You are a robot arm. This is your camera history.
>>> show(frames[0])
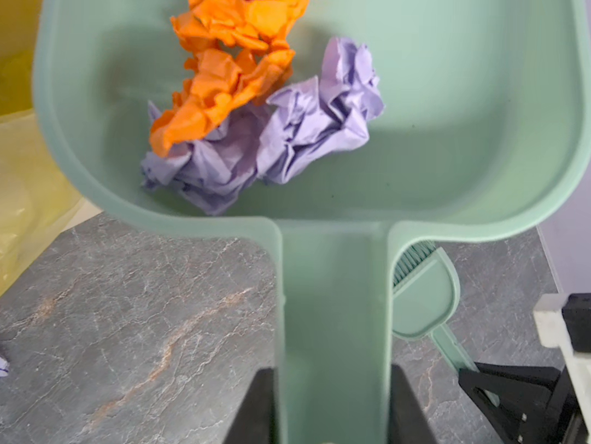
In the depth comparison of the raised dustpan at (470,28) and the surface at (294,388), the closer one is the surface at (294,388).
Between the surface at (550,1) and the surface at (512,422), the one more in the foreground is the surface at (550,1).
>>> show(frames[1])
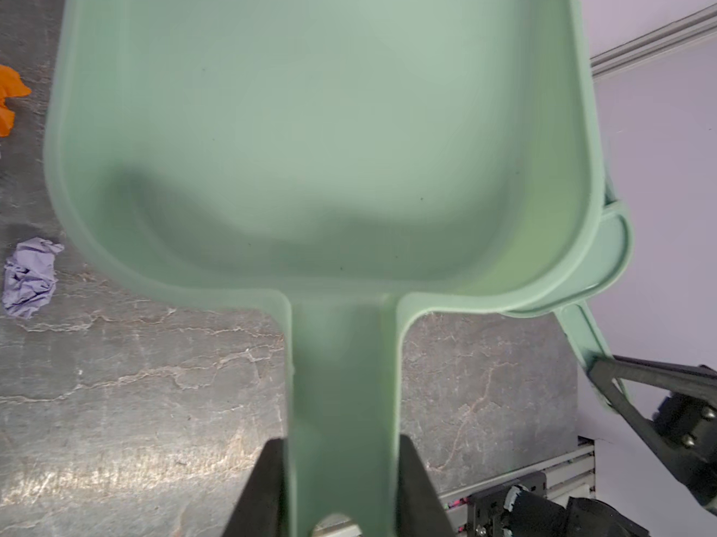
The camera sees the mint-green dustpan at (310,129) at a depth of 5in.
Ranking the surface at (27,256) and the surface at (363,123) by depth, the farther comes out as the surface at (27,256).
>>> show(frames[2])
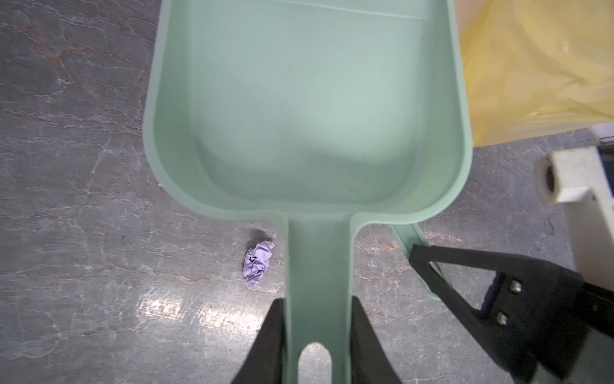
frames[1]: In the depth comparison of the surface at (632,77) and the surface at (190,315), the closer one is the surface at (190,315).
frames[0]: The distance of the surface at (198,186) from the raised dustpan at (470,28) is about 4in.
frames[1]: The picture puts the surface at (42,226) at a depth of 8in.
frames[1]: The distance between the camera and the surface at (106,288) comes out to 9in.
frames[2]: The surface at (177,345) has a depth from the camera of 8in.
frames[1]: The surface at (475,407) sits 20in from the camera.
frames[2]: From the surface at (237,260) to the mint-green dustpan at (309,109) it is 7in.
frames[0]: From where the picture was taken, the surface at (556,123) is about 4in away.
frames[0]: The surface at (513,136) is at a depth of 5in.
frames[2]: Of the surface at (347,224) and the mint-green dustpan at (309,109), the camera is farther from the mint-green dustpan at (309,109).
